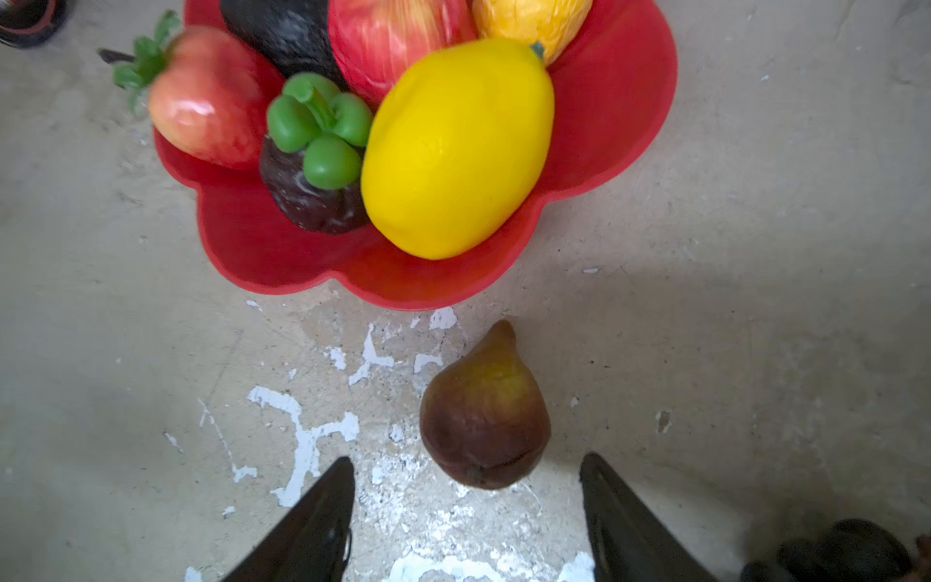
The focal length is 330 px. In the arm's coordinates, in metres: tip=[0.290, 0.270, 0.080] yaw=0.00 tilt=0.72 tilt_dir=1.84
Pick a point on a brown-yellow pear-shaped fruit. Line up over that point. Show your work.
Brown-yellow pear-shaped fruit: at (484, 418)
Where the gripper would land: (476, 455)
Error right in the picture ~ 0.003 m
Error up in the picture ~ 0.012 m
Picture right, in the arm's axes = (cos(yaw), sin(yaw)) = (cos(0.00), sin(0.00)) = (1.000, 0.000)
Picture up, in the arm's axes = (-sin(yaw), cos(yaw)) = (0.000, 1.000)
Move = error right * picture right + error up * picture up = 0.003 * (1.000, 0.000) + 0.012 * (0.000, 1.000) = (0.003, 0.012) m
Goal = tip + move = (0.290, 0.270) + (0.003, 0.012) = (0.293, 0.282) m
Distance to move = sqrt(0.003**2 + 0.012**2) = 0.012 m
Lined up to begin with (within 0.02 m)? 0.012 < 0.02, so yes
